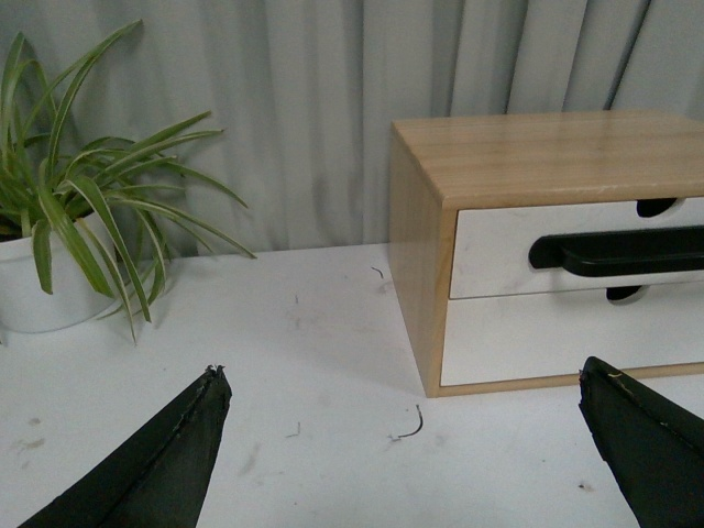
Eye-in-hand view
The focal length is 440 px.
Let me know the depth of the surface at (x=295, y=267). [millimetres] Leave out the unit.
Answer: 654
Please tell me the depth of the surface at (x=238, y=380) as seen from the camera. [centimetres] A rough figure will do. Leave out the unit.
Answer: 46
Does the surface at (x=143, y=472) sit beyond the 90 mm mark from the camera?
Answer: No
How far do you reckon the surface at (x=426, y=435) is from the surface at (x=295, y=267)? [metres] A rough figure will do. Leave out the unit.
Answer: 0.34
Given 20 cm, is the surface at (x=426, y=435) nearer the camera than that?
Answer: No
